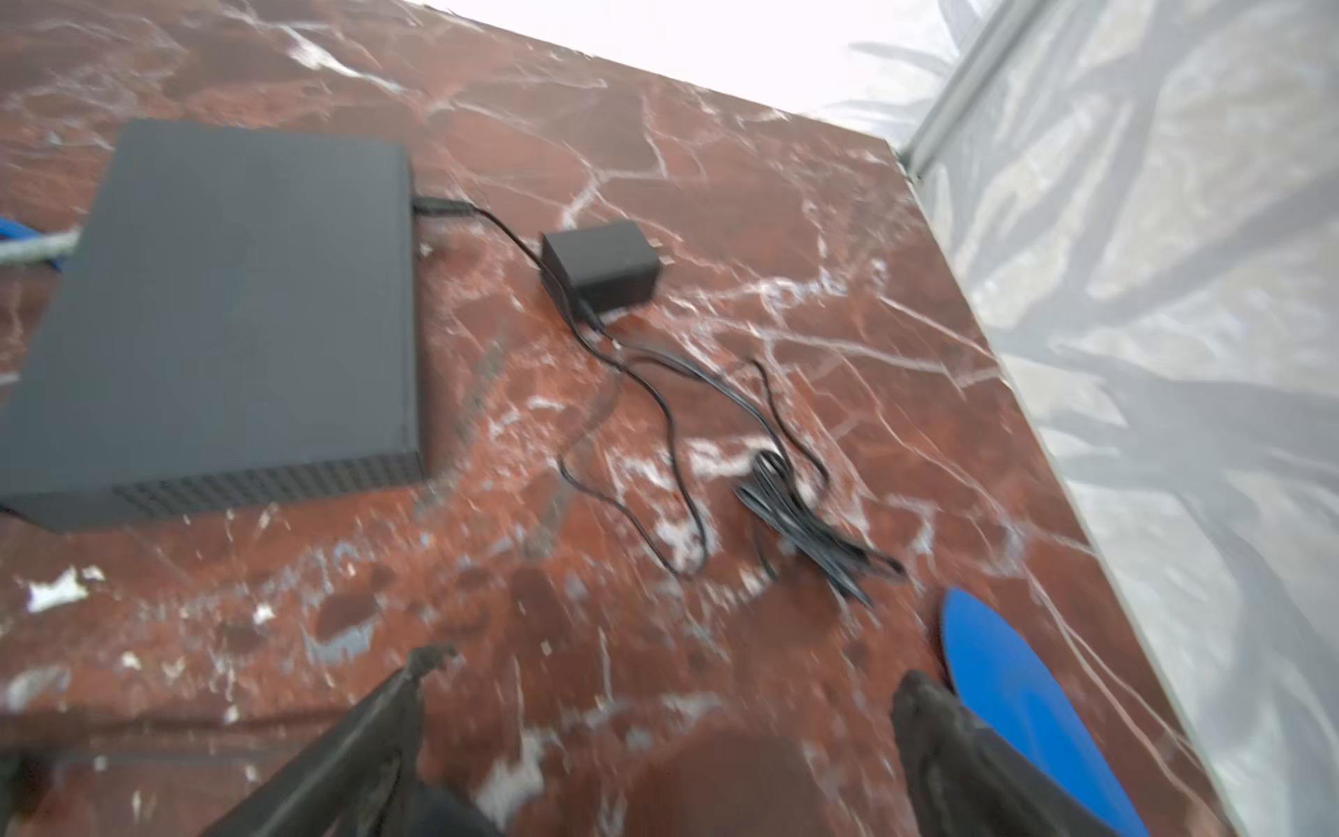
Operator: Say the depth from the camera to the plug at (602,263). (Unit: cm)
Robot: approx. 21.8 centimetres
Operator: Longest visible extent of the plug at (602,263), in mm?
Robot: approx. 56 millimetres
